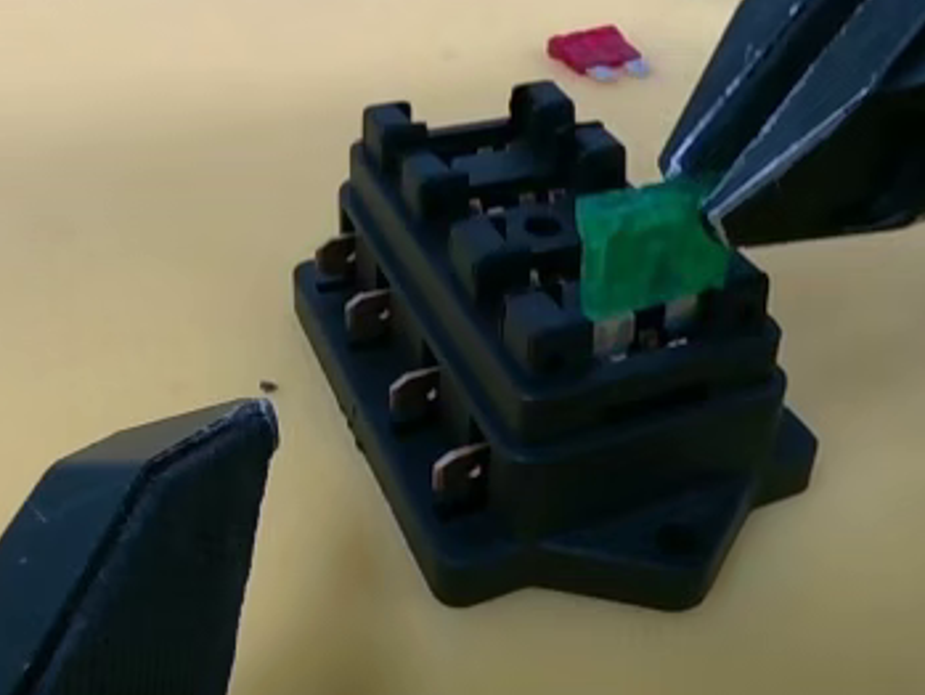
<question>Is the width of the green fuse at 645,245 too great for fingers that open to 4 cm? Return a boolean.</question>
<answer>False</answer>
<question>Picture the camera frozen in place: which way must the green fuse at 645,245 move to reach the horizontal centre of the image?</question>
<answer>left</answer>
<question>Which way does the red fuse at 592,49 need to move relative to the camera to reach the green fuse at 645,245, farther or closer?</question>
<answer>closer</answer>
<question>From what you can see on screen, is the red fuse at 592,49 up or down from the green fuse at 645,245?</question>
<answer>up</answer>
